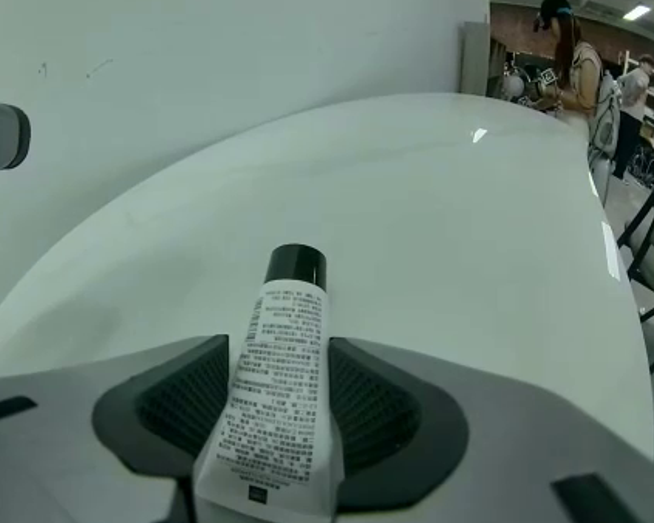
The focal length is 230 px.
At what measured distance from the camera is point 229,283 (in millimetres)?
150

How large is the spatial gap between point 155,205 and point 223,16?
0.34 metres

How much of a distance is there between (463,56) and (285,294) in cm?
148.3

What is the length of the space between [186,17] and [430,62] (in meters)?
0.92

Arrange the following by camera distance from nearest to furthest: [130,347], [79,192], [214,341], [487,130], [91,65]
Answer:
[214,341]
[130,347]
[91,65]
[79,192]
[487,130]

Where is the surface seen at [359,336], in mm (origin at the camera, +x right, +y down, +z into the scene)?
(18, 40, 127)

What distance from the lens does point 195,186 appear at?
24.3 cm

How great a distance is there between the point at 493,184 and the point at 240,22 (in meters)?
0.45

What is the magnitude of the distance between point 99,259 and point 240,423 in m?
0.21

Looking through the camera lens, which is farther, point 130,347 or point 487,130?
point 487,130

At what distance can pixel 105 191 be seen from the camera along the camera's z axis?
25.2cm

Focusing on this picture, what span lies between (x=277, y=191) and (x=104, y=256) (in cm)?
18.8

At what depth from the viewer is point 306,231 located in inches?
7.21

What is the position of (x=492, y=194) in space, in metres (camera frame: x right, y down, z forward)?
(0.166, -0.060, 0.210)

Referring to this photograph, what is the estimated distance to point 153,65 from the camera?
20.7cm

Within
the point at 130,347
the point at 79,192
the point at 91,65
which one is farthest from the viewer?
the point at 79,192

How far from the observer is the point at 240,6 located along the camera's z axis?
0.771 feet

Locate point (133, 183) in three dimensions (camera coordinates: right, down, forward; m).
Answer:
(-0.306, -0.118, 0.280)

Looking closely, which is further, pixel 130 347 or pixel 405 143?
pixel 405 143

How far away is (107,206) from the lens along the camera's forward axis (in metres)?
0.23

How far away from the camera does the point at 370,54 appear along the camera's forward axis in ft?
1.62

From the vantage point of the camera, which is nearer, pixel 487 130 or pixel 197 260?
pixel 197 260

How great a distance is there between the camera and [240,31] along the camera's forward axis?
263 mm
